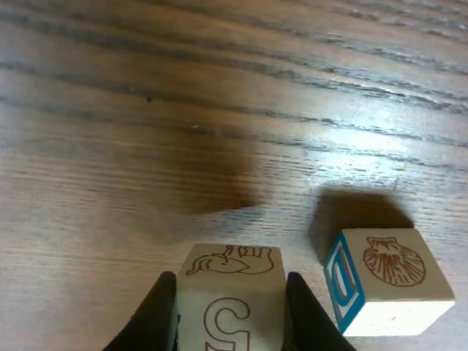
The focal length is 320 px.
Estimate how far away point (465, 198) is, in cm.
11.7
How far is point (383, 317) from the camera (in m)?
0.108
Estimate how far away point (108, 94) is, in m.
0.083
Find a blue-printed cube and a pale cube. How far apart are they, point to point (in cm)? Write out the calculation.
Blue-printed cube: at (390, 283), depth ≈ 10.5 cm
Pale cube: at (233, 268), depth ≈ 9.2 cm
Gap across the image ≈ 5.3 cm
Depth gap = 10.5 - 9.2 = 1.3 cm
Straight-line distance = sqrt(gap across the image^2 + depth gap^2) = sqrt(5.3^2 + 1.3^2) = 5.5 cm
